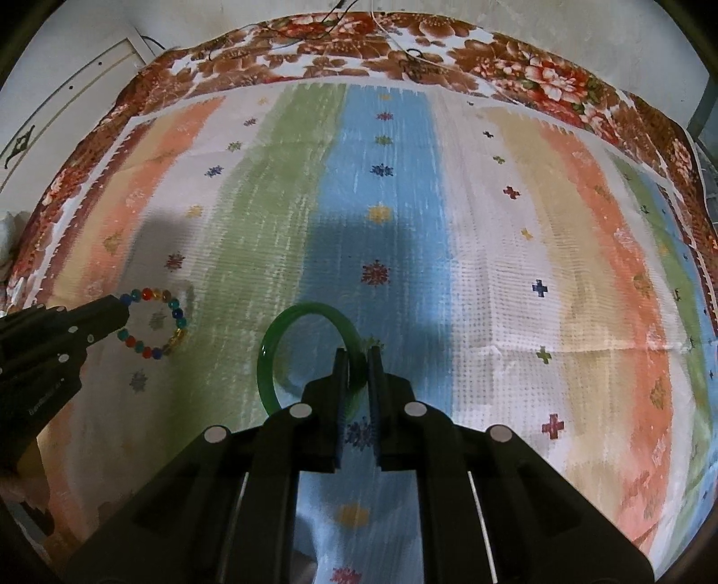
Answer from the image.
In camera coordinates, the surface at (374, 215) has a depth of 24.0 centimeters.
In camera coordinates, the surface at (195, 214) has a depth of 24.8 centimeters.
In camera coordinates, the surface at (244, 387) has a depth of 17.8 centimeters.
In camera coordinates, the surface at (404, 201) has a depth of 24.6 centimeters.
